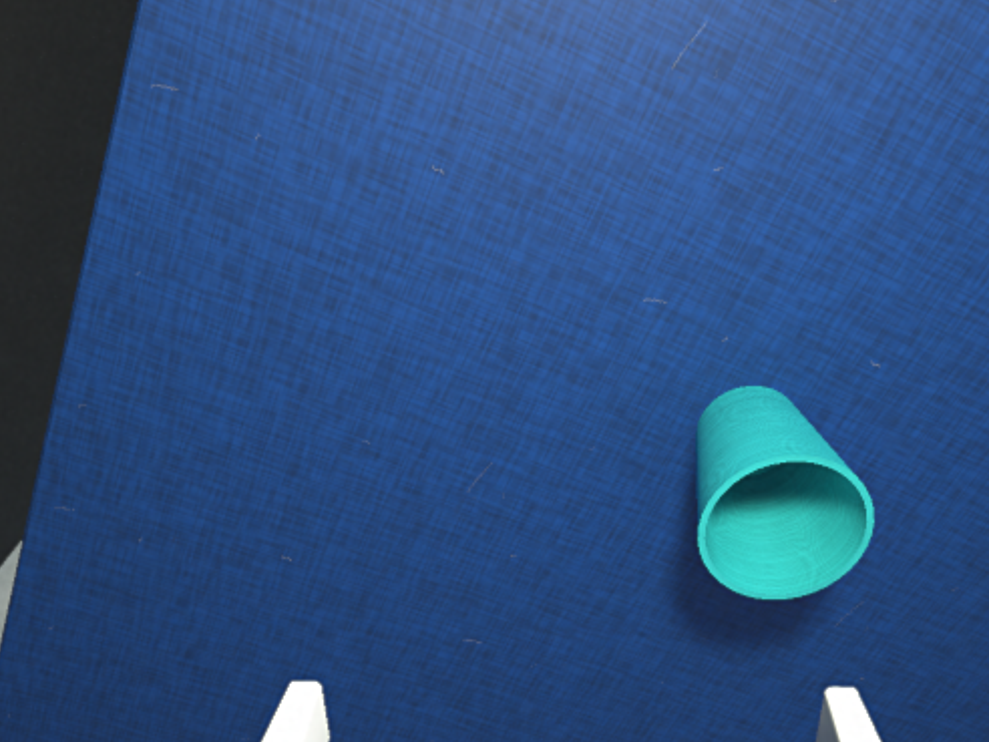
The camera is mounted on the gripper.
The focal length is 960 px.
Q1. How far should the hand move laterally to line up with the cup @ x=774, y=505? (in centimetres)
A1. 9.8 centimetres to the right

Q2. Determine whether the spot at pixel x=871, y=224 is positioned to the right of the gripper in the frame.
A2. yes

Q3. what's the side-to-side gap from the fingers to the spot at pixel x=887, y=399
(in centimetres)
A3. 15.4 centimetres to the right

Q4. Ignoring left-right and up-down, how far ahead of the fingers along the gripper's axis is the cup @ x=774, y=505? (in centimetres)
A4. around 29.9 centimetres

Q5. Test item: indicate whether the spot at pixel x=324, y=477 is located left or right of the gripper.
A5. left

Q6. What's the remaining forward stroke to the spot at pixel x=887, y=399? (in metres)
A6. around 0.330 metres

